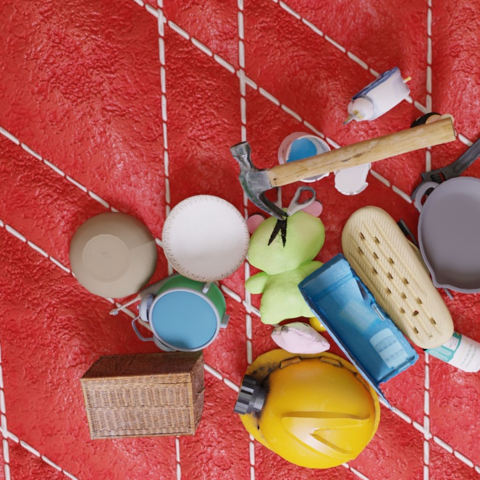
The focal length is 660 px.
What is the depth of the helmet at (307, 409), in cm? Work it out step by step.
Edge pixels: (234, 409), (379, 409)
Physical size ≈ 24.5 cm
Size in pixels = 379 - 234 = 145 px
Distance = focal length × physical size / size in pixels = 660 × 24.5 / 145 = 111.5 cm
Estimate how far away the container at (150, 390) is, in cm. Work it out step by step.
Edge pixels: (83, 395), (203, 395)
Physical size ≈ 20.5 cm
Size in pixels = 203 - 83 = 120 px
Distance = focal length × physical size / size in pixels = 660 × 20.5 / 120 = 112.8 cm
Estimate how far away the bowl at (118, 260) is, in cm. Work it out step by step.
Edge pixels: (69, 255), (157, 255)
Physical size ≈ 15.1 cm
Size in pixels = 157 - 69 = 88 px
Distance = focal length × physical size / size in pixels = 660 × 15.1 / 88 = 113.2 cm
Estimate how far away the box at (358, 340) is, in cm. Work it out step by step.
Edge pixels: (298, 284), (389, 404)
Physical size ≈ 23.6 cm
Size in pixels = √((389 - 298)² + (404 - 284)²) = 151 px
Distance = focal length × physical size / size in pixels = 660 × 23.6 / 151 = 103.2 cm
